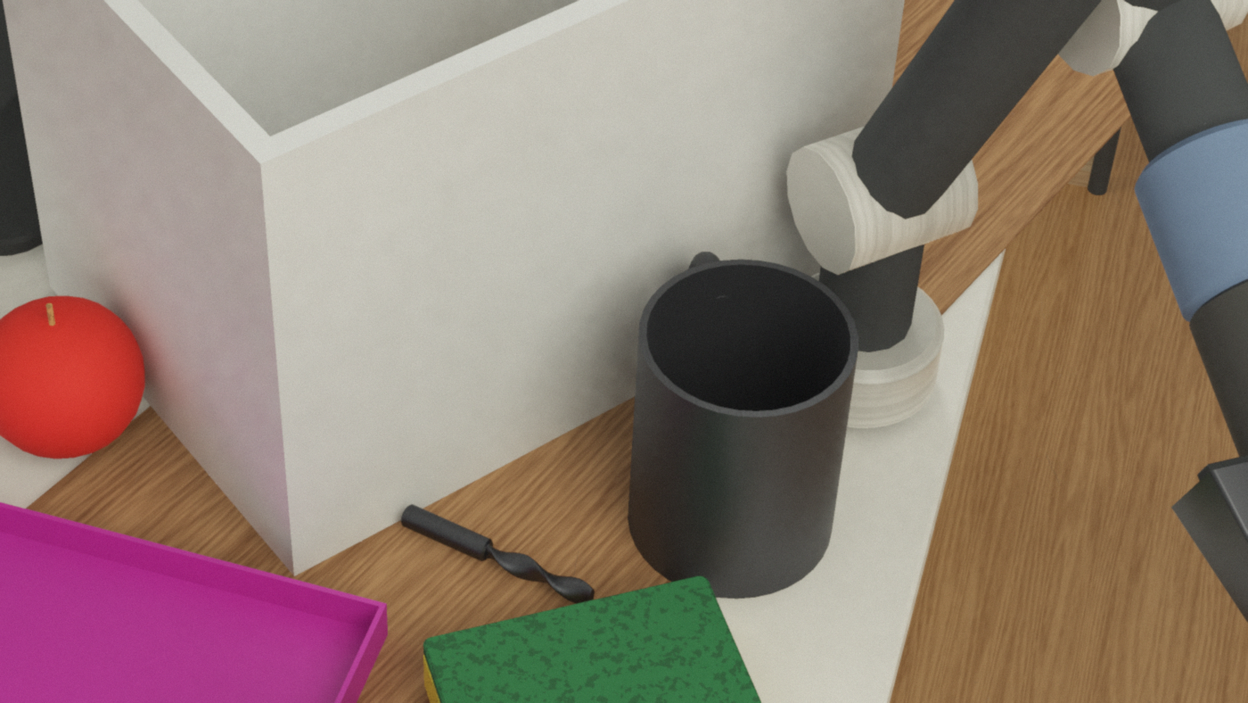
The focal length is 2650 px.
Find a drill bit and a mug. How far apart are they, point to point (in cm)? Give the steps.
Drill bit: at (486, 550), depth ≈ 105.7 cm
Mug: at (729, 464), depth ≈ 99.8 cm
Gap across the image ≈ 10.2 cm
Depth gap = 105.7 − 99.8 = 5.9 cm
Total distance = √(gap across the image² + depth gap²) = √(10.2² + 5.9²) = 11.8 cm
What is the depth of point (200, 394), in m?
1.055
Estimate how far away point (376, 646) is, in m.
1.023
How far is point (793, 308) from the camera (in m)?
1.044
